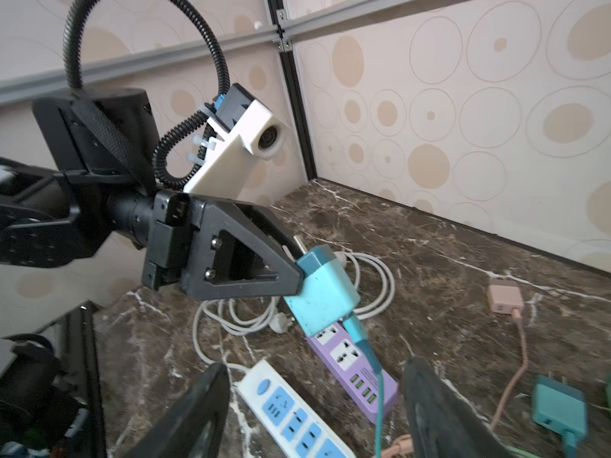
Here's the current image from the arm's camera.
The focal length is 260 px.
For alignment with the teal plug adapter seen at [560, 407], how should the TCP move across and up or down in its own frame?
Right: 27.0 centimeters / down: 20.7 centimeters.
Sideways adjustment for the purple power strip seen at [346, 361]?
Right: 4.5 centimeters.
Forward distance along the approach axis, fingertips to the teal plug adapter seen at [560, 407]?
10.4 centimeters.
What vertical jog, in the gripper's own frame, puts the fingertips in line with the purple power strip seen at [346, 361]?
Down: 23.7 centimeters.
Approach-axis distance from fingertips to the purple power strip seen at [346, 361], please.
18.3 centimeters.
